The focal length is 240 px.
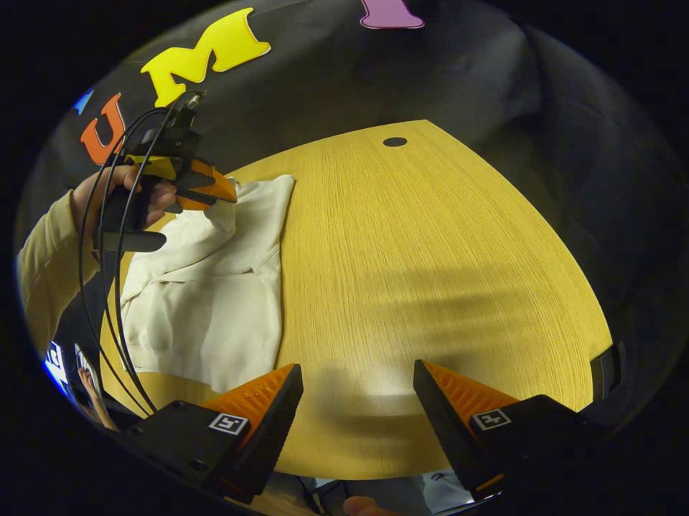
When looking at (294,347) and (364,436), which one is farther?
(294,347)

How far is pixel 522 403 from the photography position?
0.187ft

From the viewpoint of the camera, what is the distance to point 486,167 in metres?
0.335

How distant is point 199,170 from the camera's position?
23.5 cm

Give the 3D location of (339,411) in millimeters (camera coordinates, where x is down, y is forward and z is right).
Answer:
(169, 178, -7)

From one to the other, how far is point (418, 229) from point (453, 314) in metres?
0.133

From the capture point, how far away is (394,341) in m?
0.209

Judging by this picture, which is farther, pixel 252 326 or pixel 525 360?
pixel 252 326

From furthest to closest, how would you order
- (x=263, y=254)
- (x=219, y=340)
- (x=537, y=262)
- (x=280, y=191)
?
(x=280, y=191)
(x=263, y=254)
(x=219, y=340)
(x=537, y=262)

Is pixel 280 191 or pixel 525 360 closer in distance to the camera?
pixel 525 360

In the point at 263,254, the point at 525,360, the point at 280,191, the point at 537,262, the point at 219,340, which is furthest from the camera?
the point at 280,191

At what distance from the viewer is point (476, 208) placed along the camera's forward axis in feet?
0.926

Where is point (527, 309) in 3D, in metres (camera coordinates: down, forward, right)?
(0.061, 0.183, 0.195)

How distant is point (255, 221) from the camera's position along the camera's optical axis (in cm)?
37.4

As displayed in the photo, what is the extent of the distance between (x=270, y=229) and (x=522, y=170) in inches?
31.86

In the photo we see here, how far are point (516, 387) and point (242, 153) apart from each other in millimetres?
804

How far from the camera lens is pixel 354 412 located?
0.174 metres

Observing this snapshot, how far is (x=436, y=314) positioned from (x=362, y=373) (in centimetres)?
10.1

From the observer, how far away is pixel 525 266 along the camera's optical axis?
21.2cm

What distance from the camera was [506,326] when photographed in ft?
0.597

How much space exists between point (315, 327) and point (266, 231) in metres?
0.189

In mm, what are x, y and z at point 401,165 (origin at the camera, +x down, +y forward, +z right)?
(-198, 389, 104)

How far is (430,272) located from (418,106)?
575 mm
